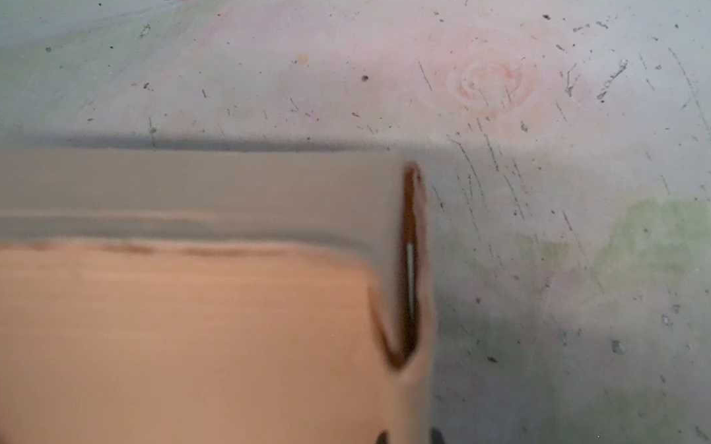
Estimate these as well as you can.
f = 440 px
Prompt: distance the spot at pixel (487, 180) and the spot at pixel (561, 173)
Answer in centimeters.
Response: about 3.0 centimeters

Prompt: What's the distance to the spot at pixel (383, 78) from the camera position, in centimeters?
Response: about 20.4 centimeters

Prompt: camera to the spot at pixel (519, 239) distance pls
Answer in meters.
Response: about 0.162 meters

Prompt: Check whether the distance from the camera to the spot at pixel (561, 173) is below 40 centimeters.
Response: yes

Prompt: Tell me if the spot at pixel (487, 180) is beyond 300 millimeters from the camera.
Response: no

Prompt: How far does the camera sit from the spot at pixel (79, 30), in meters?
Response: about 0.243 meters

